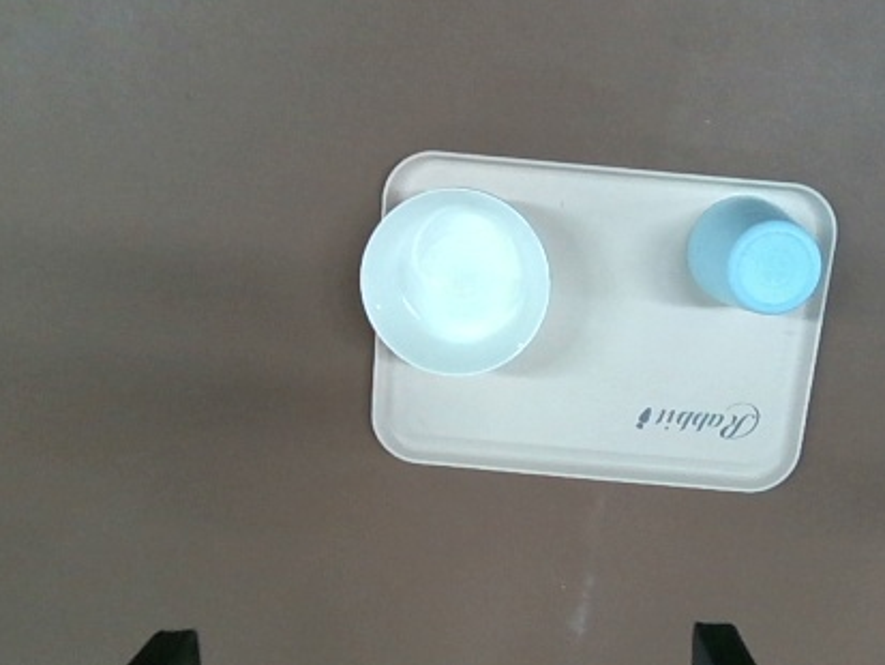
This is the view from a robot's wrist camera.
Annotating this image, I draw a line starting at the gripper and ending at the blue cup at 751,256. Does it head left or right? Right.
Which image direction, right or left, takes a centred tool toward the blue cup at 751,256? Right.
